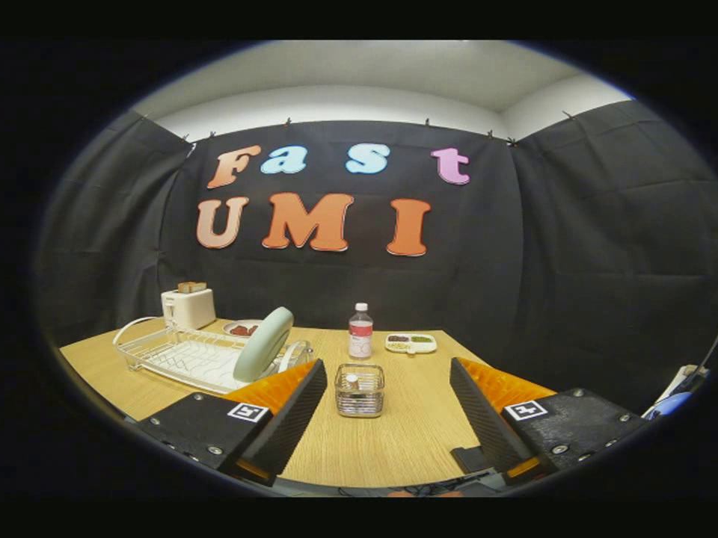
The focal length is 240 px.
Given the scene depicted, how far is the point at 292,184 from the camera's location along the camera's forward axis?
0.920 m

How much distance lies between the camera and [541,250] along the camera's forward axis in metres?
0.788

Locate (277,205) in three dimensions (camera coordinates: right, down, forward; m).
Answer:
(-0.331, -0.291, 0.917)

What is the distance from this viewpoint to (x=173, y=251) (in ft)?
2.974

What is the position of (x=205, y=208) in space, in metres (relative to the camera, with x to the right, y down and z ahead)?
(-0.706, -0.319, 0.930)

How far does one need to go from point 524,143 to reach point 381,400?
128.8 cm

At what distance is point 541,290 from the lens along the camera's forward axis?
0.778 meters

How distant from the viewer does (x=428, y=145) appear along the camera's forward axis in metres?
0.915

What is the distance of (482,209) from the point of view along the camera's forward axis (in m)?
0.894

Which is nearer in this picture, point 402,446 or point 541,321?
point 402,446

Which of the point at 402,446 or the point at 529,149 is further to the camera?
the point at 529,149

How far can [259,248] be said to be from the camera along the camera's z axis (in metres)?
0.913

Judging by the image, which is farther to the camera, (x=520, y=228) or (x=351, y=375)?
(x=520, y=228)

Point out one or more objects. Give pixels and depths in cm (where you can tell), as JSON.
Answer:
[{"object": "wire dish rack", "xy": [196, 360]}, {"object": "wooden table", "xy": [413, 441], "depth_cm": 26.4}]

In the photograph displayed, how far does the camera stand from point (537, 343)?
2.463 feet

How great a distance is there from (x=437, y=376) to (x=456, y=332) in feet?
1.454

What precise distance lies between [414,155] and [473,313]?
2.583 ft

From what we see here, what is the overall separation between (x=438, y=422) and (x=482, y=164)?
3.651 ft
